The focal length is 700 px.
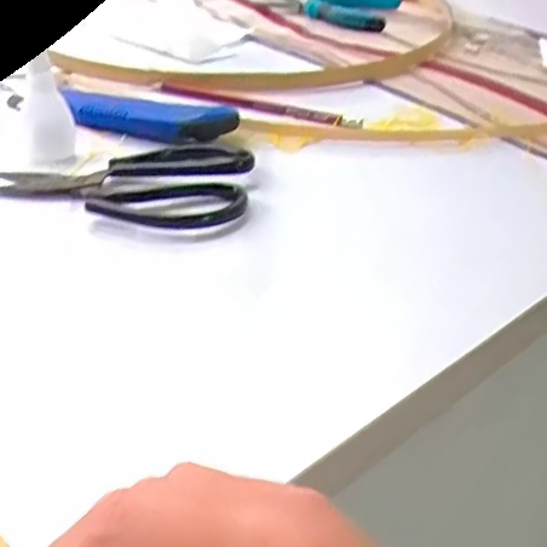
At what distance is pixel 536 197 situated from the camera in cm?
47.6

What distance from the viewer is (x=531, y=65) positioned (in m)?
0.572

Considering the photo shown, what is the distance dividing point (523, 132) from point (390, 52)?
0.565 feet

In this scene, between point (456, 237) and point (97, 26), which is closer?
point (456, 237)

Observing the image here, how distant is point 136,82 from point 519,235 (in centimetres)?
31.1

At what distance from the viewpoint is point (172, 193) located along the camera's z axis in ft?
1.308

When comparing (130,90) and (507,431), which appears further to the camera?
(507,431)

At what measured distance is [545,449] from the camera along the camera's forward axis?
1284mm

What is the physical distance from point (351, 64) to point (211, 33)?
0.141 meters

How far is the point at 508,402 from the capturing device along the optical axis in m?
1.250

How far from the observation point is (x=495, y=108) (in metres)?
0.511

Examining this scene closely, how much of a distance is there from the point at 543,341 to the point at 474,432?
31.9 cm

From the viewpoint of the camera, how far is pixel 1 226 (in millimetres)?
368

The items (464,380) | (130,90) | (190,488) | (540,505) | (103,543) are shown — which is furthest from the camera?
(540,505)

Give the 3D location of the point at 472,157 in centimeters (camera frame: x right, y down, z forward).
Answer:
(13.7, -7.9, 47.9)

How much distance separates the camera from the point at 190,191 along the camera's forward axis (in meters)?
0.396

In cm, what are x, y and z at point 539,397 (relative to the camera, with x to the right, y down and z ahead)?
(45.4, 21.2, 120.4)

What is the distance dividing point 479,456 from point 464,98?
40.09 inches

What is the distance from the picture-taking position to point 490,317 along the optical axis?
0.602 metres

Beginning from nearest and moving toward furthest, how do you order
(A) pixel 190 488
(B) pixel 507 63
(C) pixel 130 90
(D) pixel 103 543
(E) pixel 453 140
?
(D) pixel 103 543 < (A) pixel 190 488 < (E) pixel 453 140 < (C) pixel 130 90 < (B) pixel 507 63

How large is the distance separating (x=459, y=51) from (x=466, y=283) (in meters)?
0.206

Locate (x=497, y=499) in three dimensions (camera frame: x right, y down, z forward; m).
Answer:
(0.453, 0.455, 1.425)
